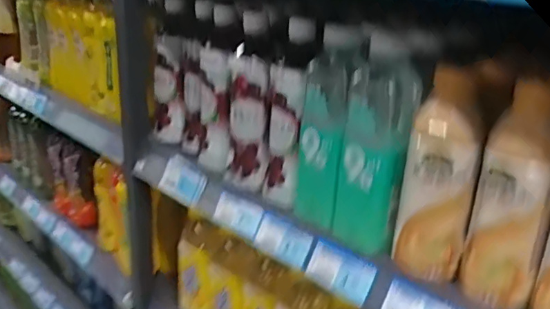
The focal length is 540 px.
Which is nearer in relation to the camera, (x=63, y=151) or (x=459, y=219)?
(x=459, y=219)

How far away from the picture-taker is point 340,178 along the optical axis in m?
0.558

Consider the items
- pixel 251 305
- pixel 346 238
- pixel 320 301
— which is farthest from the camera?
pixel 251 305

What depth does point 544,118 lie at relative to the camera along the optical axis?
1.436 feet

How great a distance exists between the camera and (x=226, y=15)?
0.715 metres

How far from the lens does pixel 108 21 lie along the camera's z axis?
0.977 metres

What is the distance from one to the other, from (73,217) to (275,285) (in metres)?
0.631

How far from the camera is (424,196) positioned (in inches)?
19.51

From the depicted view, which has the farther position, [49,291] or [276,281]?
[49,291]

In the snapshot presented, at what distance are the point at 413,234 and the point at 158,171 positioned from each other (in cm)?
44.0

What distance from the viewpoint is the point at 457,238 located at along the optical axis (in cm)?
50.1

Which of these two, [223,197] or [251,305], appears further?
[251,305]

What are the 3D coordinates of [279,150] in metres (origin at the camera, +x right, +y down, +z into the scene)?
(0.005, -0.005, 0.634)

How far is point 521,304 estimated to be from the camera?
0.476 metres

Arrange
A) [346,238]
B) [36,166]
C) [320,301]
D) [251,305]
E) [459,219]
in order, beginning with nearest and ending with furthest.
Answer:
1. [459,219]
2. [346,238]
3. [320,301]
4. [251,305]
5. [36,166]

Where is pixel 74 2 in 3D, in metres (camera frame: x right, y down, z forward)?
(-0.415, -0.316, 1.118)

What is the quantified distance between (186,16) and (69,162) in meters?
0.501

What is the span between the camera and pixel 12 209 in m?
1.670

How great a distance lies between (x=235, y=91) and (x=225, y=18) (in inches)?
4.46

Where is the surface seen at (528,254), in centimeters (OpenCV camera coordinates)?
(21.6, 8.6, 46.1)

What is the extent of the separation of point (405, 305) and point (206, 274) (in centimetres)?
38.2

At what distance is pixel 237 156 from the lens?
2.257 feet

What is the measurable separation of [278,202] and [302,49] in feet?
0.595
